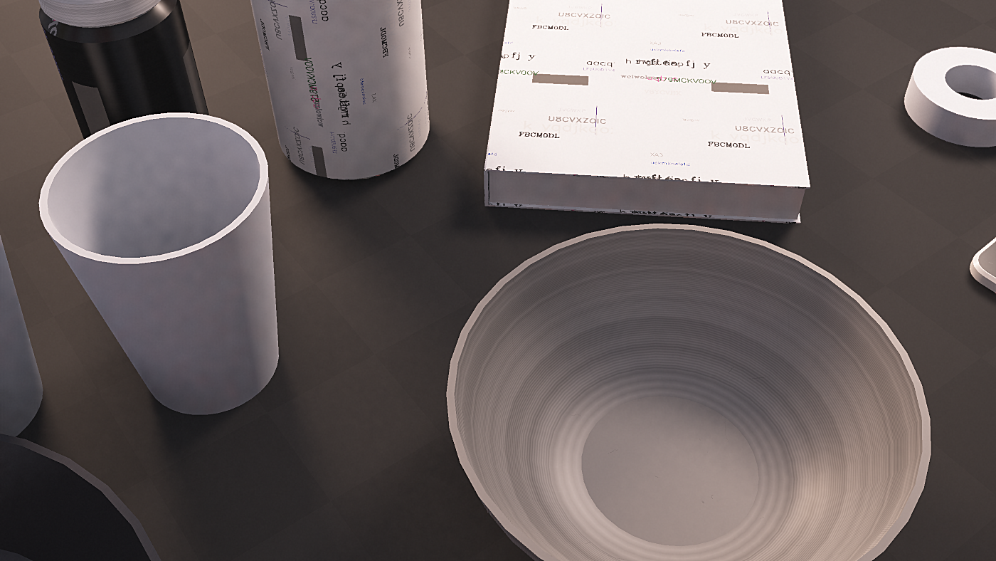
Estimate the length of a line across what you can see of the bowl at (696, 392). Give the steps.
Physical size ≈ 17.9 cm
Opposite edges: (447, 392), (923, 392)
Apparent size = 923 - 447 = 476 px
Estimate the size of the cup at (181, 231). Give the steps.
Physical size ≈ 12.6 cm
Opposite edges: (112, 125), (273, 374)
Apparent size = sqrt((273 - 112)^2 + (374 - 125)^2) = 297 px
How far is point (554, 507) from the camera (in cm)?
43.2
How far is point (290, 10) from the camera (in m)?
0.50
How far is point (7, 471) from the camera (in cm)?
41.6
